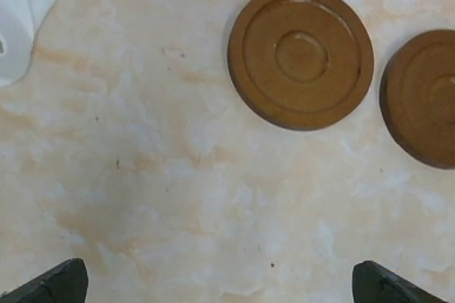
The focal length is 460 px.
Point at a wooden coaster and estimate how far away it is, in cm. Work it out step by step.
Pixel: (298, 51)
Edges: (228, 57), (373, 57)
Apparent span = 373 - 228 = 145 px
Physical span: about 11.0 cm
Distance = focal length * physical span / apparent span = 460 * 11.0 / 145 = 34.9 cm
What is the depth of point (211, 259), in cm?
31.9
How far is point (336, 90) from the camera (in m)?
0.338
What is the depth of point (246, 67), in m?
0.328
